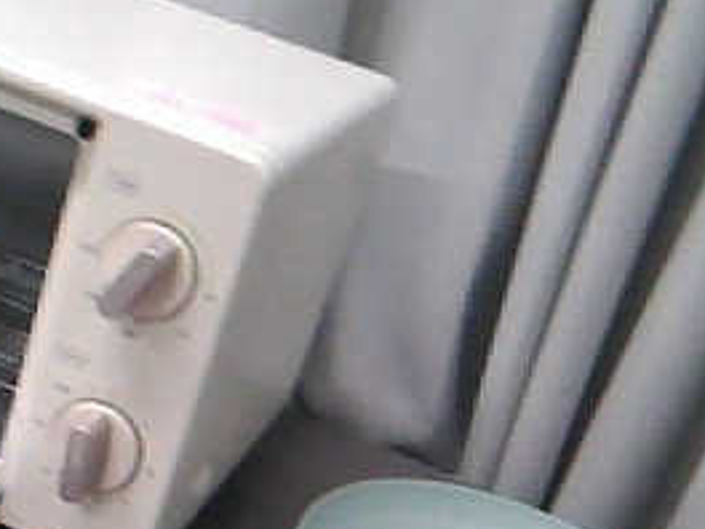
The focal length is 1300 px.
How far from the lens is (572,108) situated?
68.9cm

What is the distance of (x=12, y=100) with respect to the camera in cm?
46.1

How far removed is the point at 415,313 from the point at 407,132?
99 mm

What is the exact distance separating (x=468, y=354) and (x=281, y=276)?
0.244m

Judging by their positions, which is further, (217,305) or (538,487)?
(538,487)

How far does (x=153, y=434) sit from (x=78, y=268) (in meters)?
0.066

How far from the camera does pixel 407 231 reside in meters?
0.725

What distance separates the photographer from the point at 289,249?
509mm

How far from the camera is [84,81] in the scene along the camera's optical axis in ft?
1.499

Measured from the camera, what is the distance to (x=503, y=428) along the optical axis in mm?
722

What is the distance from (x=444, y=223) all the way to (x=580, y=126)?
0.278 ft

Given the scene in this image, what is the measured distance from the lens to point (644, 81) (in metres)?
0.691

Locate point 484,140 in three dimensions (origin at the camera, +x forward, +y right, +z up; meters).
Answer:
(0.706, 0.068, 0.064)

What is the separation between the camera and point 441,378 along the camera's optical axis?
735 mm

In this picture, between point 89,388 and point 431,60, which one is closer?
point 89,388

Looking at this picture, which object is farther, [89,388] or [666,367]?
[666,367]

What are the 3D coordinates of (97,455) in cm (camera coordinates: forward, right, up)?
(46.7, -9.2, -7.0)

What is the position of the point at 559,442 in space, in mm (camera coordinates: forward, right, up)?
(723, 110, -96)

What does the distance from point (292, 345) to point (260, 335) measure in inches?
3.19

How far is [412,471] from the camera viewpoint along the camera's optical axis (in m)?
0.707

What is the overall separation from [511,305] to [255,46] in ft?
0.678
